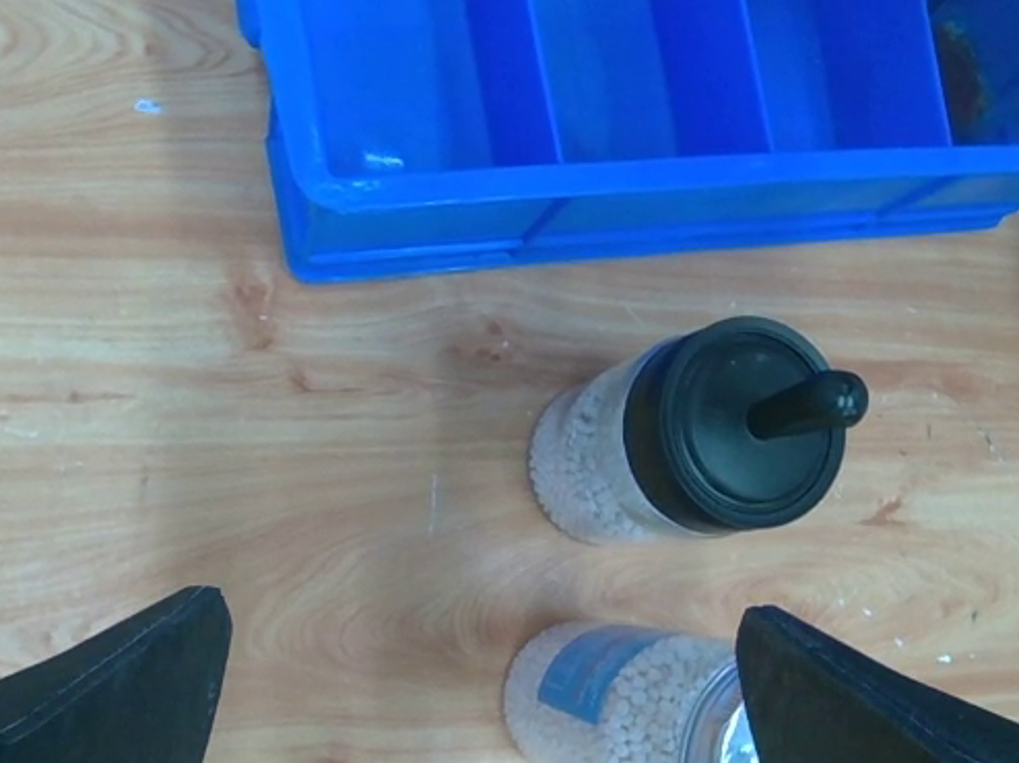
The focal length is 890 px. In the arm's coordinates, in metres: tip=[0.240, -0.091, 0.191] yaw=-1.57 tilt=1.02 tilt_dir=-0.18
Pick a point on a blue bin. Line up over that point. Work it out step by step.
Blue bin: at (512, 133)
Going straight down, the gripper lands at: (339, 612)
Gap right in the picture ~ 0.051 m
Gap up in the picture ~ 0.174 m
Picture right, in the arm's axes = (cos(yaw), sin(yaw)) = (cos(-1.57), sin(-1.57)) = (0.001, -1.000)
Picture up, in the arm's axes = (-sin(yaw), cos(yaw)) = (1.000, 0.001)
Move = gap right * picture right + gap up * picture up = 0.051 * (0.001, -1.000) + 0.174 * (1.000, 0.001) = (0.174, -0.051) m
Goal = tip + move = (0.240, -0.091) + (0.174, -0.051) = (0.414, -0.142) m
Distance to move = sqrt(0.174**2 + (-0.051)**2) = 0.181 m
Lined up before moving (within 0.02 m)? 0.181 >= 0.02, so no
